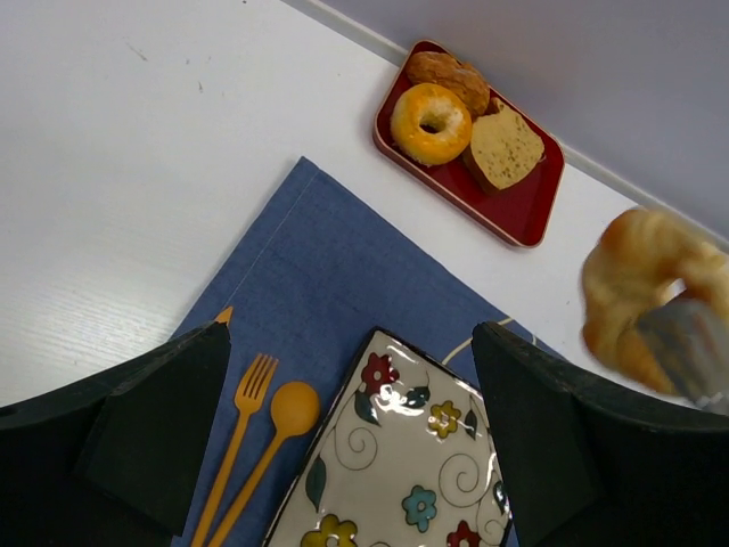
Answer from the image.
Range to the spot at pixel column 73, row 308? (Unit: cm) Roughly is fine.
Somewhere near 32 centimeters.
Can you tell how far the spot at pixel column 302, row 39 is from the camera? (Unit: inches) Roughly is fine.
Approximately 18 inches.
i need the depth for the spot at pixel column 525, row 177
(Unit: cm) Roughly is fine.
That's 55 centimeters.
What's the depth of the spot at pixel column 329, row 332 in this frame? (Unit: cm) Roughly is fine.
40 centimeters, roughly.
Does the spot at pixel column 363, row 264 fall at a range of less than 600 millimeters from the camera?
Yes
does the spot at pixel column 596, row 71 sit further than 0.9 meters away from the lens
No
